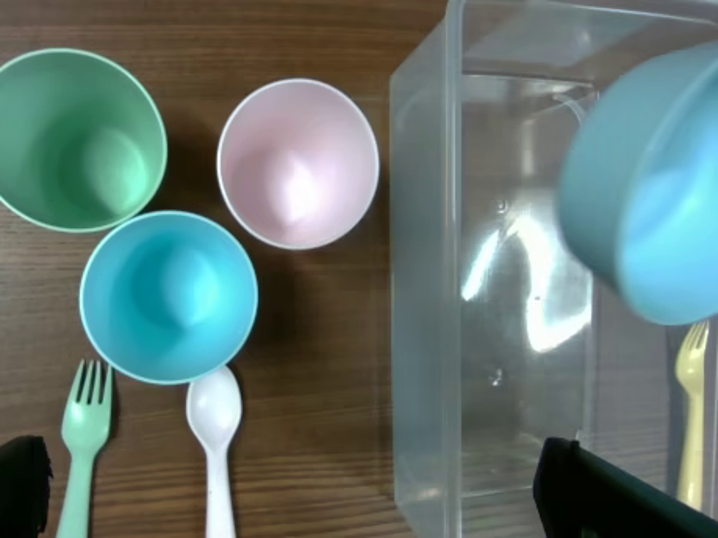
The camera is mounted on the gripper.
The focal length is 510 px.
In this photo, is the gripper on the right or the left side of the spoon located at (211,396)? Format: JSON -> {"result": "right"}
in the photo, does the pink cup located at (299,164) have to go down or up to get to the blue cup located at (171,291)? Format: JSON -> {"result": "down"}
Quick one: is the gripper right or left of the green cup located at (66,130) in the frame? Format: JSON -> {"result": "right"}
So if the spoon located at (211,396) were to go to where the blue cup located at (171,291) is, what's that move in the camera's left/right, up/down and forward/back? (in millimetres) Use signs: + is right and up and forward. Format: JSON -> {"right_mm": -23, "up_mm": 63, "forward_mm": -7}
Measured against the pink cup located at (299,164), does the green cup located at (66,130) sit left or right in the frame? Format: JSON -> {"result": "left"}
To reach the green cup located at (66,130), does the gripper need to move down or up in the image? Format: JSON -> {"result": "up"}
